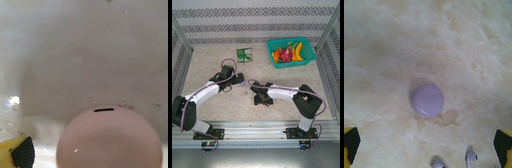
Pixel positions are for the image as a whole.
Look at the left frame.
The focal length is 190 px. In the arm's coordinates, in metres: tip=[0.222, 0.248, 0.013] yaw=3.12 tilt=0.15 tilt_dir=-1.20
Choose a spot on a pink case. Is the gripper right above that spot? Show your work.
Pink case: pixel (109, 147)
Where the gripper would land: (107, 146)
Gap right in the picture: about 0.001 m
Gap up in the picture: about 0.009 m
Picture right, in the arm's axes = (cos(yaw), sin(yaw)) = (cos(3.12), sin(3.12)) = (-1.000, 0.022)
Picture up, in the arm's axes = (-sin(yaw), cos(yaw)) = (-0.022, -1.000)
Move = gap right * picture right + gap up * picture up = 0.001 * (-1.000, 0.022) + 0.009 * (-0.022, -1.000) = (-0.001, -0.009) m
Goal = tip + move = (0.222, 0.248) + (-0.001, -0.009) = (0.221, 0.239) m
Distance to move = sqrt((-0.001)^2 + (-0.009)^2) = 0.009 m
Lined up (within 0.02 m)? 0.009 < 0.02, so yes
